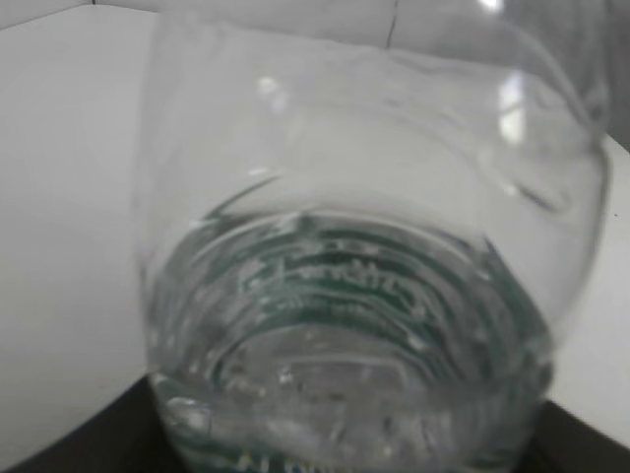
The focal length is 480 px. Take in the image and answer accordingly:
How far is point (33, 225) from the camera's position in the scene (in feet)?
0.745

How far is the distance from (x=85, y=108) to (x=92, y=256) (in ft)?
0.599

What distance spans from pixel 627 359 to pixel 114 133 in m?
0.311

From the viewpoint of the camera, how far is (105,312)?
188mm

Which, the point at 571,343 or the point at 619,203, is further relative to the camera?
the point at 619,203

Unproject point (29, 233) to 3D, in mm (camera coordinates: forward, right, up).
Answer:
(221, -130, -6)

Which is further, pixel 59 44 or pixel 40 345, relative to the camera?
pixel 59 44

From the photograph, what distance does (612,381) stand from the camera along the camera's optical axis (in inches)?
7.33

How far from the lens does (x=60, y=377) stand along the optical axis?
0.161 metres

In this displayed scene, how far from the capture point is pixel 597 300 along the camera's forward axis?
0.228m

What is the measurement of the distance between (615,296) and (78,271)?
245 mm

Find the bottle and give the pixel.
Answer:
[364,276]

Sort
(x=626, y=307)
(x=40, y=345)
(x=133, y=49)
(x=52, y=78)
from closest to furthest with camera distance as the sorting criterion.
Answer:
1. (x=40, y=345)
2. (x=626, y=307)
3. (x=52, y=78)
4. (x=133, y=49)

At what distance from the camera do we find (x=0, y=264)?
0.200m

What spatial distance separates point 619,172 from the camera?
1.203ft

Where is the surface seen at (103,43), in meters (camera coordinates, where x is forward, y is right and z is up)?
(0.507, -0.219, 0.183)

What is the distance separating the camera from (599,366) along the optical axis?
192mm

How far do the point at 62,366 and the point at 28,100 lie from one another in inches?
10.37
